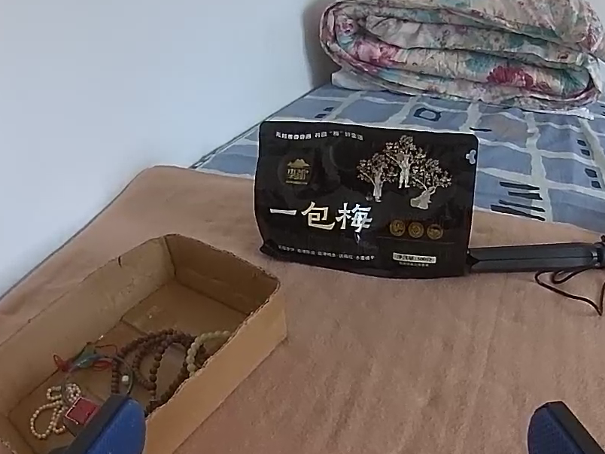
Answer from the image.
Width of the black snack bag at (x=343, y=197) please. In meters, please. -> 0.158m, roughly.
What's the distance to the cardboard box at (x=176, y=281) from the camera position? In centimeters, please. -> 48.9cm or so.
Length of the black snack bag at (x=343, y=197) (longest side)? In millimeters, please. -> My estimate is 233mm.
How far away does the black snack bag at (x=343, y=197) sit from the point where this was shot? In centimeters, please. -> About 49.2cm.
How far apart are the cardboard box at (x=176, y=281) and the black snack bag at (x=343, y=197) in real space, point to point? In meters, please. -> Estimated: 0.204m.
